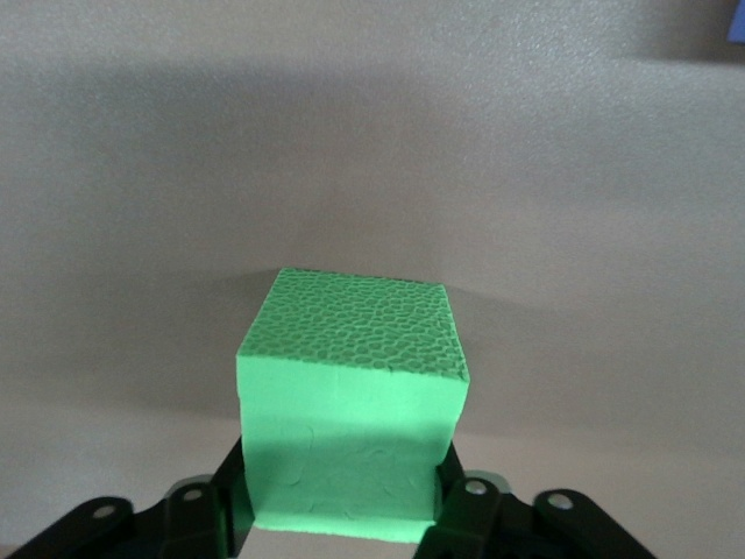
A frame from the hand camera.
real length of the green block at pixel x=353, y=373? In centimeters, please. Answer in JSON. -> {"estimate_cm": 8.2}
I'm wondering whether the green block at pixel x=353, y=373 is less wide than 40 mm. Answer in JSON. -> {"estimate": false}
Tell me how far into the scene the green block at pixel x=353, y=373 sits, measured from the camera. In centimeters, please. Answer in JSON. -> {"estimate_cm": 11.3}
